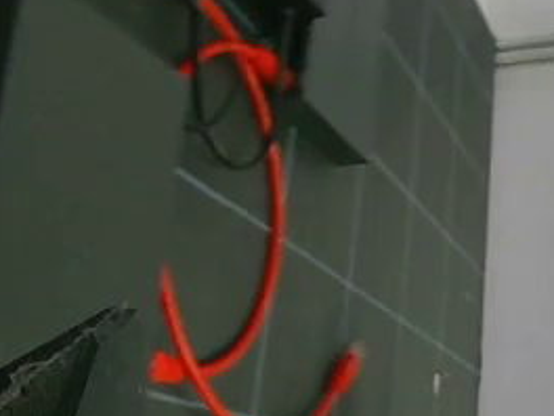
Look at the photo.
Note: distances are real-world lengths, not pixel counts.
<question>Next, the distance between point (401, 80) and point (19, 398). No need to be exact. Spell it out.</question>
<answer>Sixty-three centimetres.</answer>
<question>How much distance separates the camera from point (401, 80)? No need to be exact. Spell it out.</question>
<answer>Seventy-one centimetres.</answer>
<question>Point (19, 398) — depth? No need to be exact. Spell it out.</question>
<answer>Eleven centimetres.</answer>
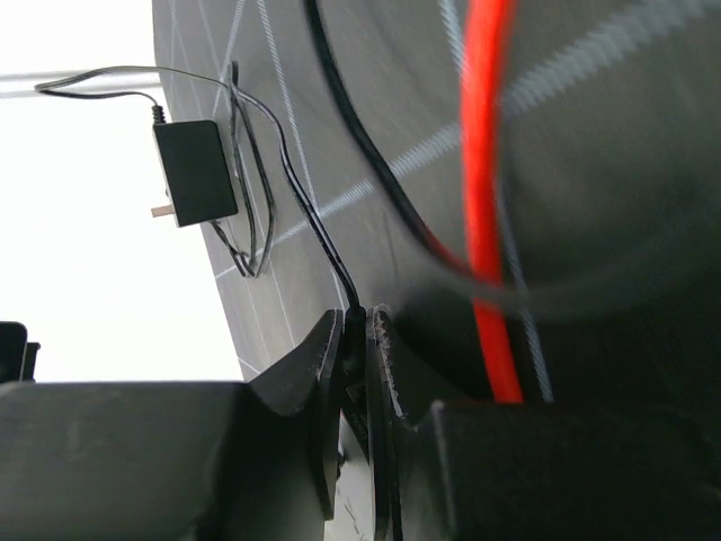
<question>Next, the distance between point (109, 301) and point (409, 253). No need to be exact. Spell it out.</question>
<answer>Fifty-six centimetres.</answer>
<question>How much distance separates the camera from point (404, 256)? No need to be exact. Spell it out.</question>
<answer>Thirteen centimetres.</answer>
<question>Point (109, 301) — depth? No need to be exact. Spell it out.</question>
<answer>Fifty-seven centimetres.</answer>
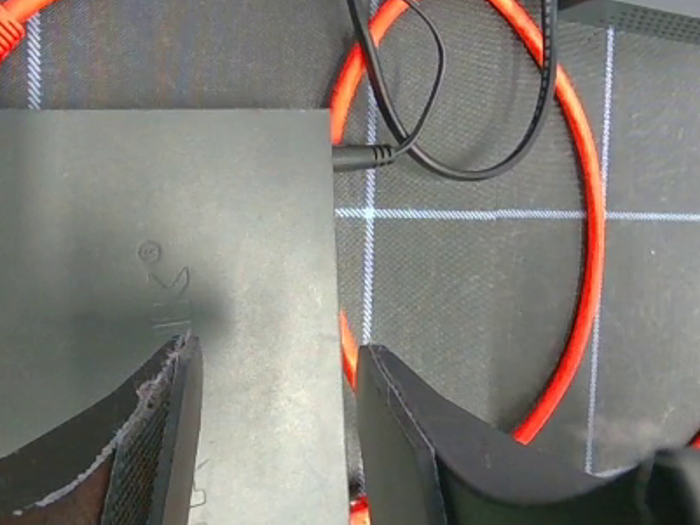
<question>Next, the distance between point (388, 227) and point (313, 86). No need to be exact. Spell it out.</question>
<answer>Five centimetres.</answer>
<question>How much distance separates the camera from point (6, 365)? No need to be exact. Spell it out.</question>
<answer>Fifteen centimetres.</answer>
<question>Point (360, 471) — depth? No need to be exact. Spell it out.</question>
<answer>Twenty-three centimetres.</answer>
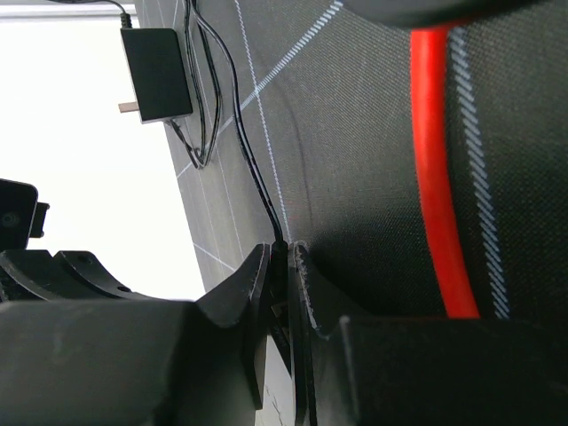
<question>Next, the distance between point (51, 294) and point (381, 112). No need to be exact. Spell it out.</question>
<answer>Fourteen centimetres.</answer>
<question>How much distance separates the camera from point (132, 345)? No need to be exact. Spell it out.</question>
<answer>Three centimetres.</answer>
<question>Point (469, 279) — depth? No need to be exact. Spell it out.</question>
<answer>Seven centimetres.</answer>
